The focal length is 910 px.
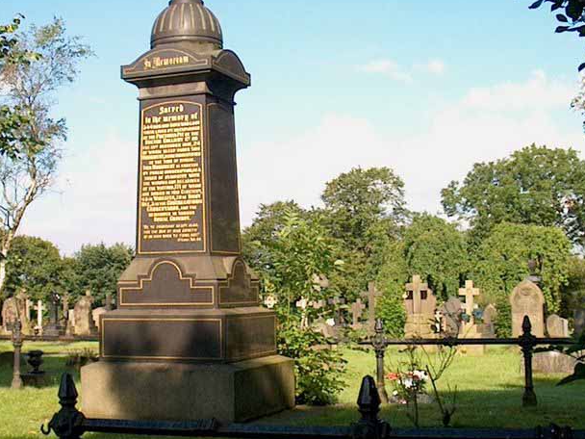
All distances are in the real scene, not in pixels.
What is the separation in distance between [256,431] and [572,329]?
86.4ft

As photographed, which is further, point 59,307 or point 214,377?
point 59,307

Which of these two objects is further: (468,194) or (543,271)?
(468,194)

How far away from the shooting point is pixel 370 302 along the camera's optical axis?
1354 inches

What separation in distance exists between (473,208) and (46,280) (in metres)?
33.4

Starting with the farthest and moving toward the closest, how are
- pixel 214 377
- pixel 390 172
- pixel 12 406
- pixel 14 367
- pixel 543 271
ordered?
pixel 390 172
pixel 543 271
pixel 14 367
pixel 12 406
pixel 214 377

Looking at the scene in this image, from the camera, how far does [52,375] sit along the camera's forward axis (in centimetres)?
1930

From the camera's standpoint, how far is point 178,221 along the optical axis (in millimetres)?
12201

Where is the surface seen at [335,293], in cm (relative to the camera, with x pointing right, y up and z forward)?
(65, -114, 1419)

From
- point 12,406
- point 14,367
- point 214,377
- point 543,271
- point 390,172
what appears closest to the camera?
point 214,377

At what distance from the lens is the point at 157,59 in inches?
484

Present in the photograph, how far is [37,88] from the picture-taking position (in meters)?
36.0

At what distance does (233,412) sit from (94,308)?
3477 cm

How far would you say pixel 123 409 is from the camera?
457 inches

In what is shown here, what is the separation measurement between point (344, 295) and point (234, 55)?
45.3 m

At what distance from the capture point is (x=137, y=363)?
1170 centimetres

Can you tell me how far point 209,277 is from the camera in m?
11.7

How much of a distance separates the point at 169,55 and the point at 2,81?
84.1 ft

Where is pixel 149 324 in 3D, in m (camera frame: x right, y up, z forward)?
(-1.86, -1.37, 11.72)

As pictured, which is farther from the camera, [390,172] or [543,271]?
[390,172]

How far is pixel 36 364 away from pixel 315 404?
5.65 meters

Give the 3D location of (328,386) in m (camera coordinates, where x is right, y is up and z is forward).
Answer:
(0.52, -2.44, 13.43)

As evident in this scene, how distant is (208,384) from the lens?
36.6ft
